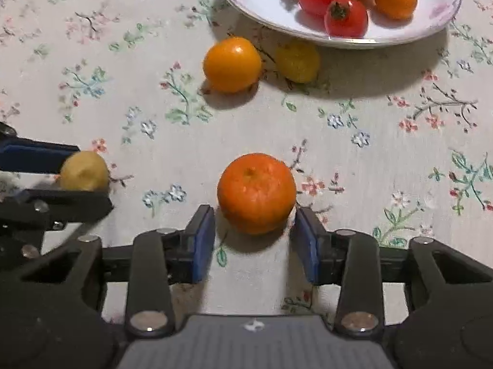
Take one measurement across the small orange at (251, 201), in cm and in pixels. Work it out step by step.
Actual size: about 3.6 cm
Edge pixels: (237, 228), (274, 158)
Apparent size = sqrt((274 - 237)^2 + (228 - 158)^2) = 79 px
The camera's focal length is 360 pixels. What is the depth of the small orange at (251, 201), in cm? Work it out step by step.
Depth = focal length * actual size / apparent size = 360 * 3.6 / 79 = 16.4 cm
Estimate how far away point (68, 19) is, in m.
0.281
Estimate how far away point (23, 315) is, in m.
0.047
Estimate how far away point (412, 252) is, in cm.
8.5
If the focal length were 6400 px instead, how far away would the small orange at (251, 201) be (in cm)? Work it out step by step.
Depth = focal length * actual size / apparent size = 6400 * 3.6 / 79 = 291.6 cm
